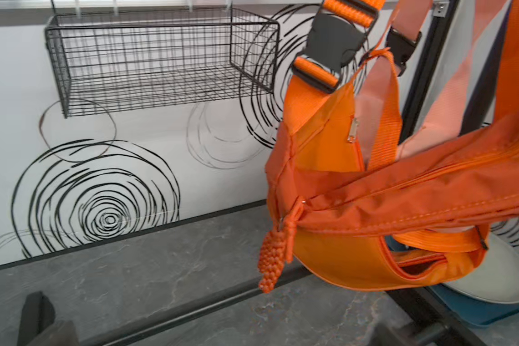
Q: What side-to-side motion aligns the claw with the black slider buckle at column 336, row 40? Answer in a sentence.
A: The left-right offset of the black slider buckle at column 336, row 40 with respect to the end effector is 85 mm right.
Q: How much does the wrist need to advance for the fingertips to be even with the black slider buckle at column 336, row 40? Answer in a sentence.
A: Along the tool axis, the black slider buckle at column 336, row 40 sits beyond the tool tip by 177 mm.
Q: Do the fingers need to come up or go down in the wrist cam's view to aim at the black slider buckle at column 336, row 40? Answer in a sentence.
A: In the wrist camera image, pointing straight at the black slider buckle at column 336, row 40 requires the gripper to move up.
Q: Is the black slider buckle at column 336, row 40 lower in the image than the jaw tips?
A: No.
